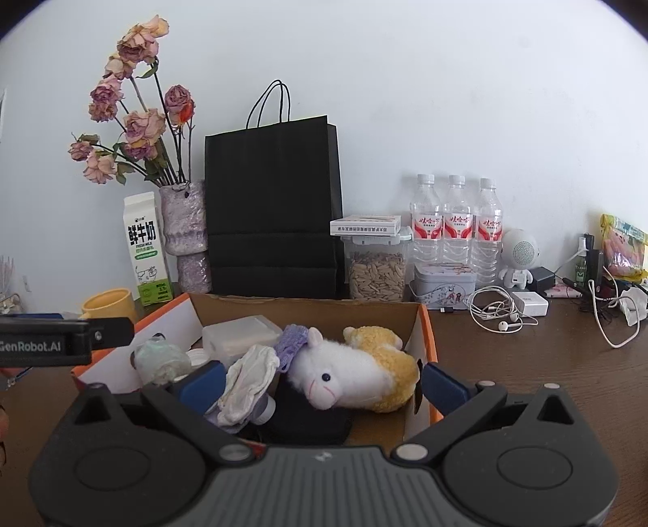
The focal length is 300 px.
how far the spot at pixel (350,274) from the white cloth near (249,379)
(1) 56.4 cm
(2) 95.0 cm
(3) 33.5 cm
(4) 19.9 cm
(3) 33.5 cm
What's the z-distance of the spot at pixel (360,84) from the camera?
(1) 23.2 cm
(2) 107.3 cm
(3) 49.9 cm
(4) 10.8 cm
(3) 49.9 cm
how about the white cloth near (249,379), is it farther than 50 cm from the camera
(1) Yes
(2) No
(2) No
